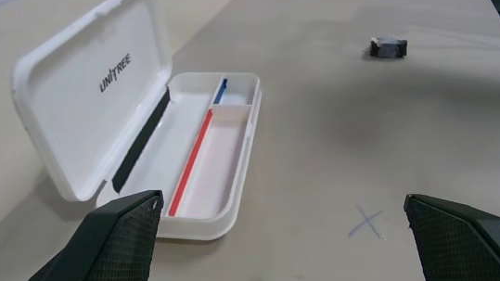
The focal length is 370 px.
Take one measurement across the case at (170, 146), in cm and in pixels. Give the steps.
Physical span ≈ 13.2 cm
Edge pixels: (50, 39), (238, 206)
Span in the image = √((238 − 50)² + (206 − 39)²) = 251 px
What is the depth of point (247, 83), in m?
0.354
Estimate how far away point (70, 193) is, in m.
0.201
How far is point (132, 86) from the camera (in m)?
0.269
